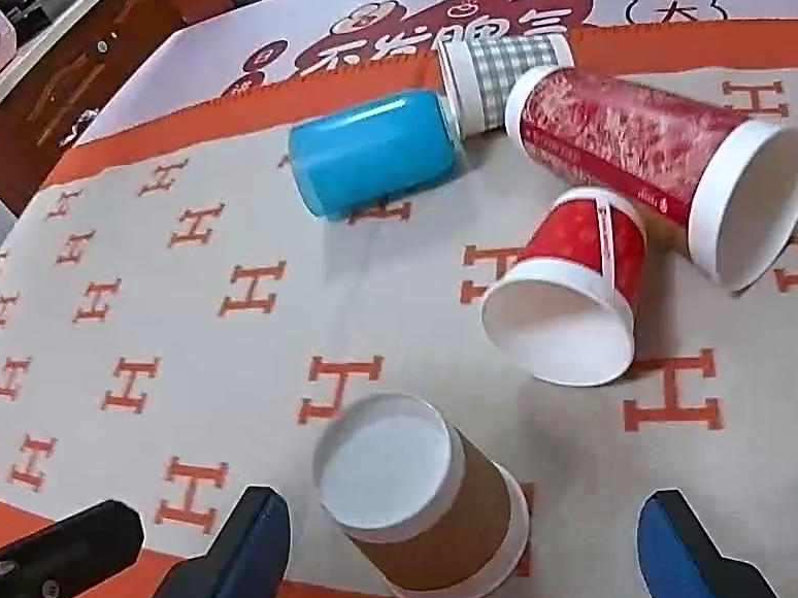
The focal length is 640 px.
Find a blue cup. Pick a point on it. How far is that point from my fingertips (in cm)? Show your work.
Where the fingertips would meet: pixel (467, 520), depth ≈ 12.9 cm
Blue cup: pixel (374, 151), depth ≈ 39.7 cm
Forward = object depth - fingertip depth = 39.7 - 12.9 = 26.8 cm
Right of the fingertips ≈ -5.8 cm
Down from the fingertips ≈ -16.3 cm
Total distance = √(forward² + right² + down²) = √(26.8² + (-5.8)² + (-16.3)²) = 31.9 cm
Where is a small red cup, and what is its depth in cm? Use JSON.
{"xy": [564, 309], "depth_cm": 28.4}
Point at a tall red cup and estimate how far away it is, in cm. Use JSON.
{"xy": [724, 178], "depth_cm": 26.0}
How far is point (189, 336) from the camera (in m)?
0.418
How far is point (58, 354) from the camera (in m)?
0.462
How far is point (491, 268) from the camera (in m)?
0.373
